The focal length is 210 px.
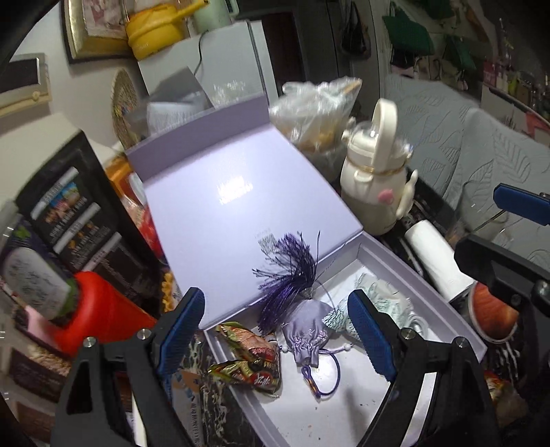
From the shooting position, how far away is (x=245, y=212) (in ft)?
0.803

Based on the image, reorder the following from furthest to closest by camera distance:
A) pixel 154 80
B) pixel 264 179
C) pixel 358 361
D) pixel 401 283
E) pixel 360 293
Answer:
pixel 154 80 > pixel 264 179 > pixel 401 283 > pixel 358 361 > pixel 360 293

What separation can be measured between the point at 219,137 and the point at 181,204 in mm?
115

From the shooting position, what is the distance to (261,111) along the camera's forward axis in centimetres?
28.6

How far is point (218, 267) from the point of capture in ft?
0.717

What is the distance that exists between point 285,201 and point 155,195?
173 millimetres

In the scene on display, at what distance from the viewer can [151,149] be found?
23.5cm

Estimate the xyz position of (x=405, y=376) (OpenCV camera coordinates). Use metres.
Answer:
(0.043, 0.047, 0.047)

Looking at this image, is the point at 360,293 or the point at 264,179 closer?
the point at 360,293

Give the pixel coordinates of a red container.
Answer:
(100, 316)

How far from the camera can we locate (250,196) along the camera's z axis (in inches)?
9.99

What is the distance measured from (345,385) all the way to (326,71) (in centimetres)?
335.8

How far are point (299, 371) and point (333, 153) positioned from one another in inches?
13.39

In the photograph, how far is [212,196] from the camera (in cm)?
25.2

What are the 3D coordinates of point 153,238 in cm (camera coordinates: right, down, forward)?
(-17.3, 0.9, 27.0)

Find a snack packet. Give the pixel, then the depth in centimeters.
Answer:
[251,358], 16.2 centimeters

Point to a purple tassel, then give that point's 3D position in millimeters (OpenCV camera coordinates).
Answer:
(292,275), at (20, 45, 219)

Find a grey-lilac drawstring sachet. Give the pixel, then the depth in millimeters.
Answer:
(306, 335), 195 millimeters

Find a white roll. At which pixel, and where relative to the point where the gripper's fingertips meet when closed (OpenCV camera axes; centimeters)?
[435, 258], offset (22.4, 0.1, 9.8)

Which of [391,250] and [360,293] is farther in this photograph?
[391,250]

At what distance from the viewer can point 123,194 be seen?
34.3 cm

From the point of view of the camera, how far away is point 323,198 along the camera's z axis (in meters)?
0.258
